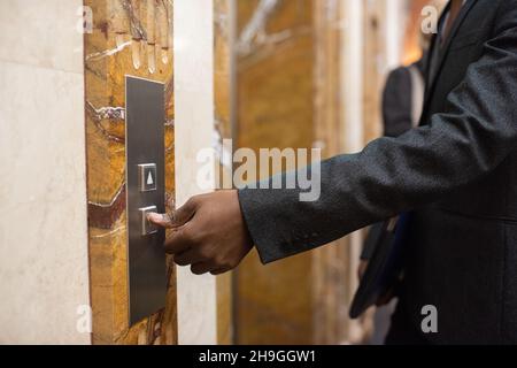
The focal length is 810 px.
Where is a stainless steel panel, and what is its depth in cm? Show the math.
Position in the image: (137, 198)
Edges: (144, 81), (146, 315)
Size in the image = sqrt((146 - 144)^2 + (315 - 81)^2) = 234 px
Real size ≈ 30.0 cm
Depth = focal length * real size / size in the image = 810 * 30.0 / 234 = 103.8 cm
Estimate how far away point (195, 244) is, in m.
0.96
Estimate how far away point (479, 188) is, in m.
1.12
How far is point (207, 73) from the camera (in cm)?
119.6
